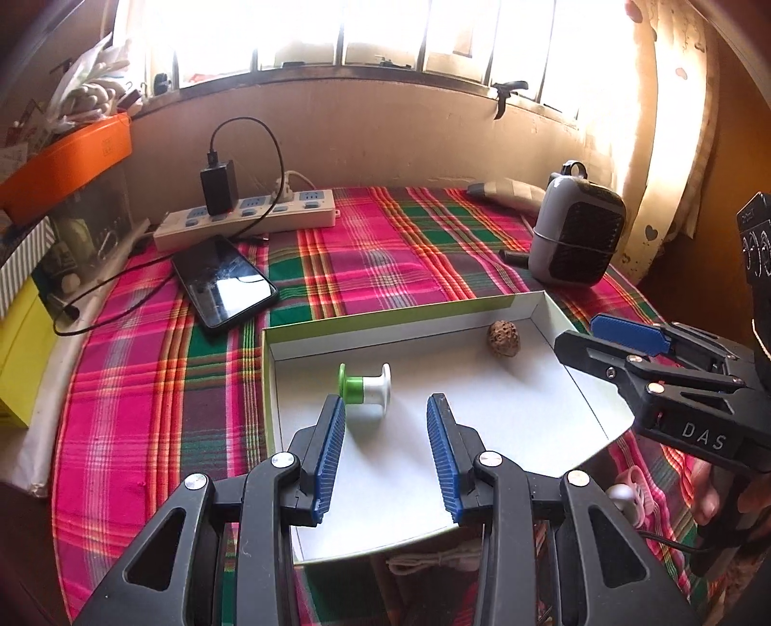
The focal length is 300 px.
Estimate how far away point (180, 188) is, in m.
0.379
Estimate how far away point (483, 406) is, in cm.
20.0
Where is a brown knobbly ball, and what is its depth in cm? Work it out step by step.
Pixel: (501, 333)
Edges: (504, 320), (504, 356)
Apparent span = 356 - 320 = 36 px
True span ≈ 2.8 cm
Depth = focal length × true span / apparent span = 300 × 2.8 / 36 = 23.3 cm
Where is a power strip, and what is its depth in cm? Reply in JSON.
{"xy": [312, 209], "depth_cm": 34.2}
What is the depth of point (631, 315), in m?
0.304
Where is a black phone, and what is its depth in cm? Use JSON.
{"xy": [226, 290], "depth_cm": 25.1}
